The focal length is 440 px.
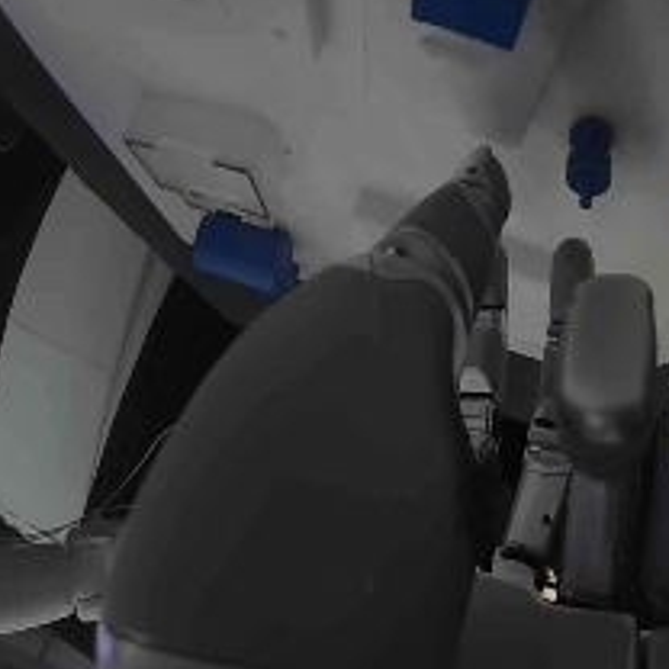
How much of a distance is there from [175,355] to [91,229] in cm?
68.8

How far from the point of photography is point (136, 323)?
2210mm

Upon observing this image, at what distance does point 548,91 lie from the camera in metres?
0.108

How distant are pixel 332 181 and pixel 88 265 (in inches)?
89.82

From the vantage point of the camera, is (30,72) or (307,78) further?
(30,72)

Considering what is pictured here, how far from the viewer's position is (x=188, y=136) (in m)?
0.182

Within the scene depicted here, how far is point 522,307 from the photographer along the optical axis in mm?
225

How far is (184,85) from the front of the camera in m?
0.175

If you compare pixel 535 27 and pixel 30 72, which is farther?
pixel 30 72

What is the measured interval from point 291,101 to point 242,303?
43.7 cm

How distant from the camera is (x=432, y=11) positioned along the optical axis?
2.92 inches

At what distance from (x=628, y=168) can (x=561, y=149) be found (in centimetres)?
2.4

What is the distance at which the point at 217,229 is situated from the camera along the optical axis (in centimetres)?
28.2

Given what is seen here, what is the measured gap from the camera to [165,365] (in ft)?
7.065

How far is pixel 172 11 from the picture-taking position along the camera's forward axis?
0.412ft

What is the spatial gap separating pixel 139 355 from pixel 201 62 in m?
2.261

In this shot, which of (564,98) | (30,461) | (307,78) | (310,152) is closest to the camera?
(564,98)

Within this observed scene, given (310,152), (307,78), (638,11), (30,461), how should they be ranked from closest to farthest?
(638,11)
(307,78)
(310,152)
(30,461)

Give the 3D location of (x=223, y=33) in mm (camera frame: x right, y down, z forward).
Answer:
(-38, -76, 128)

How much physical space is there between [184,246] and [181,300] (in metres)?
1.855

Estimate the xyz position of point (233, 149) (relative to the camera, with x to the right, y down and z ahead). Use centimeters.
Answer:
(-4.4, -6.1, 17.8)

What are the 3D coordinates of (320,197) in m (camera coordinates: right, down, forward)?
(-0.008, -0.057, 0.227)

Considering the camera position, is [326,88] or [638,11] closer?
[638,11]
